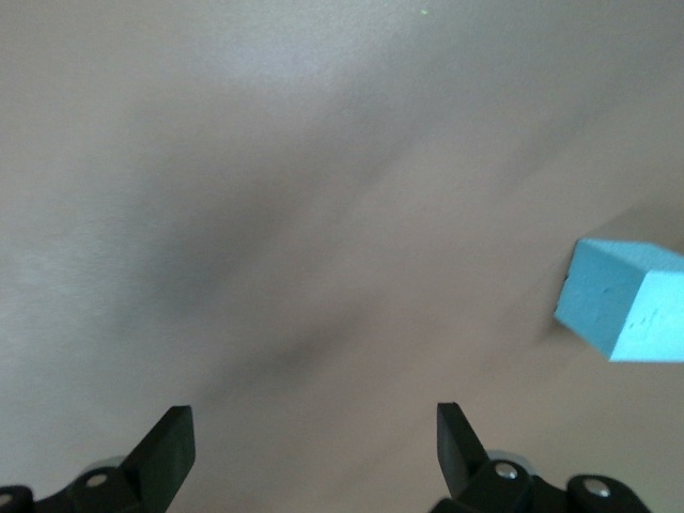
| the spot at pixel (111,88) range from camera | 21.0 centimeters |
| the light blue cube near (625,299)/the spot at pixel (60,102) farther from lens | the light blue cube near (625,299) |
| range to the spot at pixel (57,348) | 26.0 centimeters |
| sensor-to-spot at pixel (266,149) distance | 23.2 centimeters |
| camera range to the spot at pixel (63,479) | 29.9 centimeters |
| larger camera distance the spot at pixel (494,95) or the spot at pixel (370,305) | the spot at pixel (370,305) |
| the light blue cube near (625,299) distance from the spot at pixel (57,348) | 35.2 centimeters |
